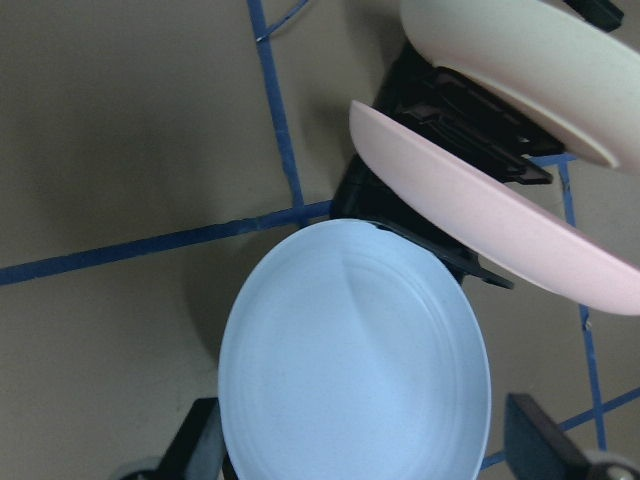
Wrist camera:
- For this image, determine the depth of pixel (77, 108). In metres, please.
= 0.281
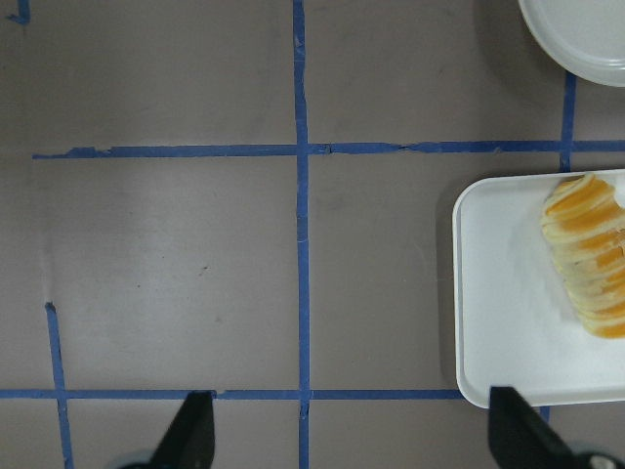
- For this image, determine the depth of pixel (570, 225). In metres, please.
= 0.382
